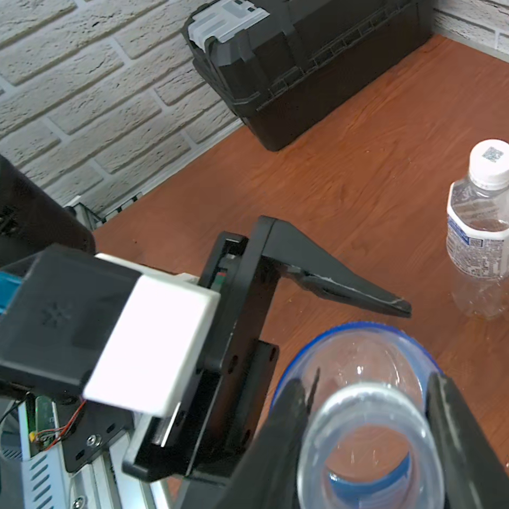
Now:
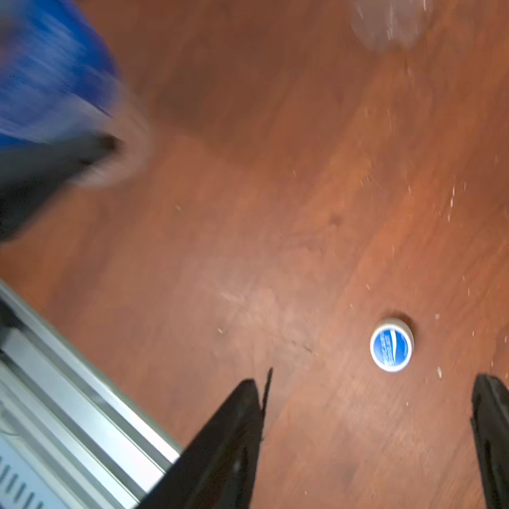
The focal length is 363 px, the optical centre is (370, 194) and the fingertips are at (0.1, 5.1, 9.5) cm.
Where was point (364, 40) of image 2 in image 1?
[458, 304]
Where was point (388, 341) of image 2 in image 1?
out of view
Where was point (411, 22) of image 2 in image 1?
[494, 304]
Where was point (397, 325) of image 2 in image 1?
out of view
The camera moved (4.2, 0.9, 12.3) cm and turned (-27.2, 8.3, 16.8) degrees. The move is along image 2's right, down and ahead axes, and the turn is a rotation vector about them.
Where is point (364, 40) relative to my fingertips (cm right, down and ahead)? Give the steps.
In image 1: (458, 304)
Lens distortion: small, but non-square pixels can throw off triangulation
Depth by eye: about 28.7 cm
Right of the camera: about -0.5 cm
Down from the camera: about -11.4 cm
From the fingertips = (right, down, depth) - fingertips = (-0.5, -11.4, 28.7) - (0.1, 5.1, 9.5) = (-0.6, -16.5, 19.2) cm
Between the fingers? no
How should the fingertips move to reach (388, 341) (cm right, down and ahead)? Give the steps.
In image 1: out of view, so can't triangulate
Depth by eye: about 25.6 cm
Right of the camera: about 1.3 cm
Down from the camera: about 9.7 cm
From the fingertips = (right, down, depth) - fingertips = (1.3, 9.7, 25.6) - (0.1, 5.1, 9.5) = (1.2, 4.6, 16.1) cm
Between the fingers? no
